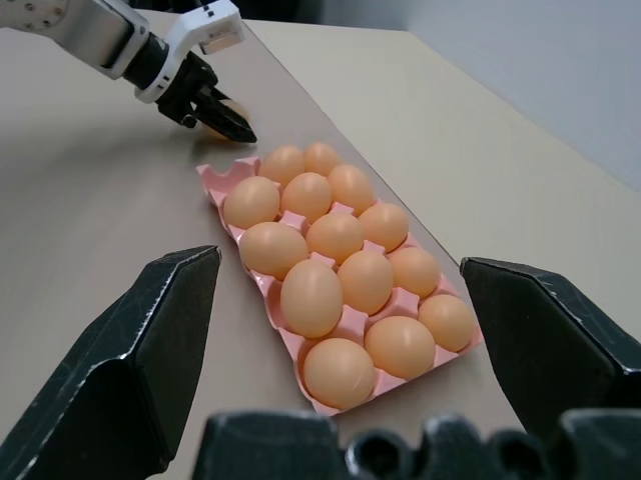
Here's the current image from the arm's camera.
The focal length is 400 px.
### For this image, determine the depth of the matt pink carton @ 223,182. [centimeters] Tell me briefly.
The depth of the matt pink carton @ 223,182 is 35.3 cm.

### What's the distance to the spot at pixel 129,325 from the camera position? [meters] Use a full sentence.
From the lens, the spot at pixel 129,325 is about 0.061 m away.

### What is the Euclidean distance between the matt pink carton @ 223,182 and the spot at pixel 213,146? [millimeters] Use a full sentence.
The real-world distance between the matt pink carton @ 223,182 and the spot at pixel 213,146 is approximately 82 mm.

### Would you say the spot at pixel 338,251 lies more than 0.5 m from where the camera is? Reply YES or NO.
NO

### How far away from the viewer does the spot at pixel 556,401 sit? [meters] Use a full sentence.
In camera coordinates, the spot at pixel 556,401 has a depth of 0.067 m.

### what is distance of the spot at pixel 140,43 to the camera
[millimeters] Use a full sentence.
Seen from the camera, the spot at pixel 140,43 lies at a depth of 332 mm.

